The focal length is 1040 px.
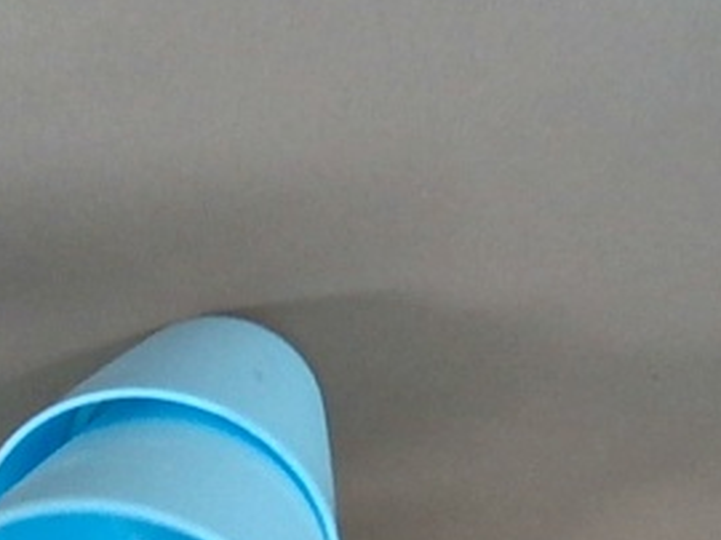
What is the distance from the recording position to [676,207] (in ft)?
0.861

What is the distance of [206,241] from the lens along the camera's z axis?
0.273 m

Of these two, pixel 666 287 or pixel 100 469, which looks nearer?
pixel 100 469

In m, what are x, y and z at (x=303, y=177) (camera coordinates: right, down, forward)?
(-0.015, -0.023, 0.267)

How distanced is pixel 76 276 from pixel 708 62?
168 mm

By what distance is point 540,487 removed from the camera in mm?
283

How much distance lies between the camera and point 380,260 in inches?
10.68

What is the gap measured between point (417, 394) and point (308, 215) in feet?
0.185

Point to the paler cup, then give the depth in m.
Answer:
(255, 394), 0.215 m

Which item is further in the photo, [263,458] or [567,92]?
[567,92]

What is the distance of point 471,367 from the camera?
276 millimetres

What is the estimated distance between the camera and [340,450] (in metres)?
0.284

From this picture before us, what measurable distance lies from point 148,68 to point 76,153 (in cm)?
2.9

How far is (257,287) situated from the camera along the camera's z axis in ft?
0.900

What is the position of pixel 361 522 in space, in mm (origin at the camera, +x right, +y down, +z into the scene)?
(0, 72, 289)

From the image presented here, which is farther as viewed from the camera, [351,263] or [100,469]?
[351,263]

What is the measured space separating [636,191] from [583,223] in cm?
1.5

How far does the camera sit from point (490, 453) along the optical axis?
0.282 meters
